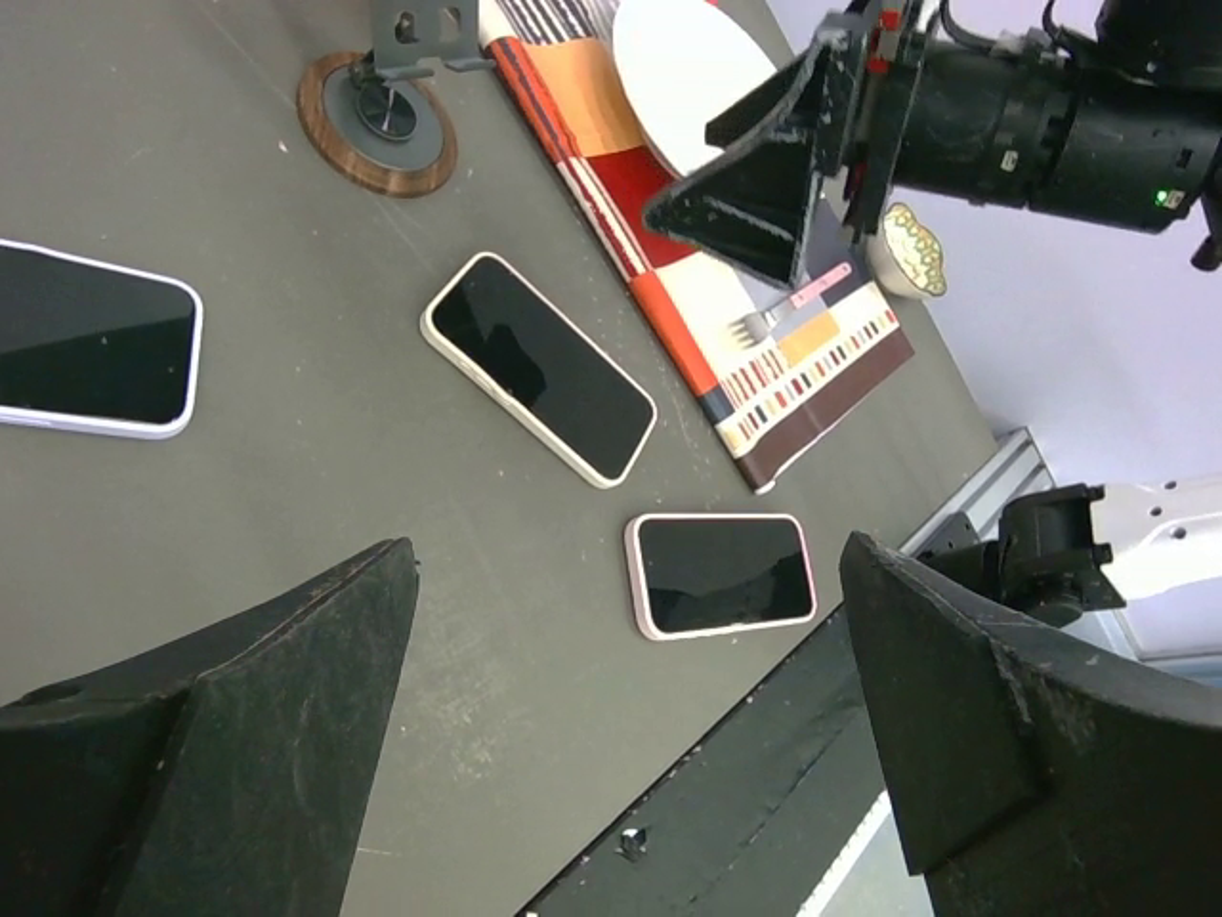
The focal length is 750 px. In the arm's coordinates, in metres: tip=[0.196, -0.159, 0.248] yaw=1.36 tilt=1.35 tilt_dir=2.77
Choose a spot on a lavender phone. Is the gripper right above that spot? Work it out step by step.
Lavender phone: at (86, 335)
Spot straight below the gripper: (321, 685)
Error right in the picture ~ -0.122 m
Error up in the picture ~ 0.128 m
Picture right, in the arm's axes = (cos(yaw), sin(yaw)) = (cos(1.36), sin(1.36)) = (0.209, 0.978)
Picture up, in the arm's axes = (-sin(yaw), cos(yaw)) = (-0.978, 0.209)
Move = error right * picture right + error up * picture up = -0.122 * (0.209, 0.978) + 0.128 * (-0.978, 0.209) = (-0.151, -0.093) m
Goal = tip + move = (0.196, -0.159) + (-0.151, -0.093) = (0.045, -0.252) m
Length of the move = sqrt((-0.151)**2 + (-0.093)**2) = 0.177 m
Lined up (within 0.02 m)? 0.177 >= 0.02, so no
